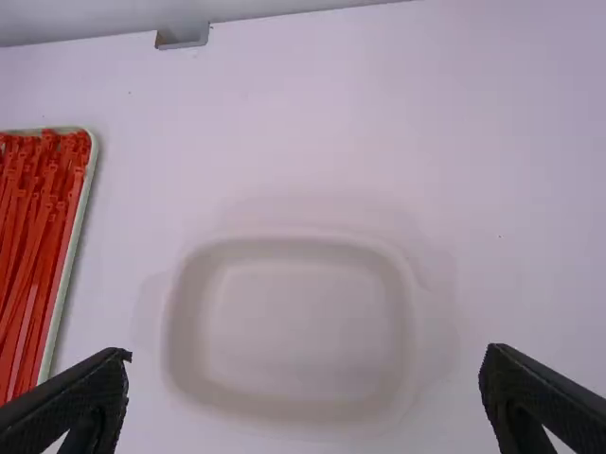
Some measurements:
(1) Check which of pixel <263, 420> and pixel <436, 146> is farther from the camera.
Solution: Pixel <436, 146>.
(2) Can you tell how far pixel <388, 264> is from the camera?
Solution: Around 27.6 cm.
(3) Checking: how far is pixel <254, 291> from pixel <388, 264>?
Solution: Around 11.6 cm.
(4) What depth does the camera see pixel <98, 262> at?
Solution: Around 35.4 cm.
